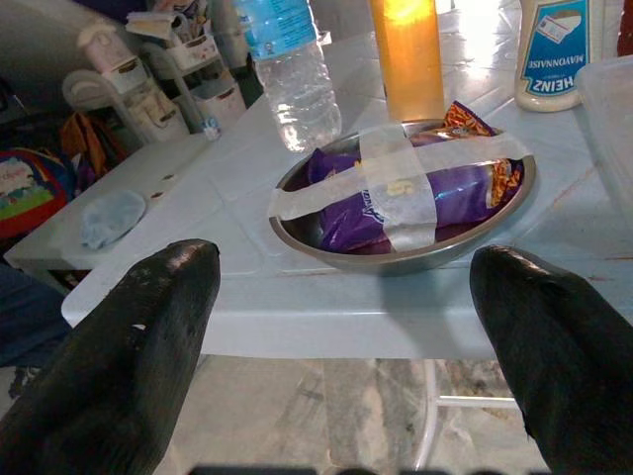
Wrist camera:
1. The point at (564,296) and the point at (357,444): distance in cm? A rough figure will do. Digits only.
89
2. Where along the depth axis is the point at (553,238), counting from the camera in cm? A rough figure will do. Digits only.
21
3. Of the two, the point at (355,290) and the point at (115,320), which is closest to the camera?
point at (115,320)
4. Give me the depth of the point at (292,184). Measure in cm. A rough figure will do. Digits only.
29
5. please estimate depth for the point at (397,165)
Measure in cm. A rough figure will do. Digits only.
25
